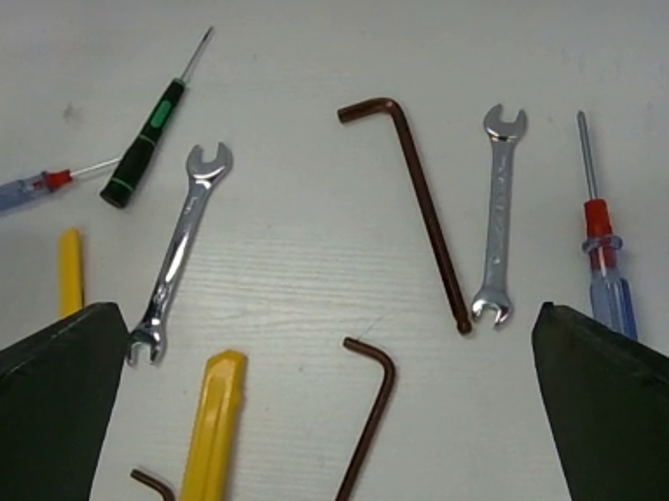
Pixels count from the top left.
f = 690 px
Closer to the TCP: the silver wrench at (x=149, y=334) or the long hex key at (x=355, y=346)? The long hex key, it's closer.
Along the gripper's axis, how far is the big blue screwdriver at (x=612, y=302) ahead of the jaws in millimetres? About 114 mm, forward only.
Could you work out how far sideways the hand must move to line up with the big blue screwdriver at (x=612, y=302) in millimetres? My estimate is 143 mm right.
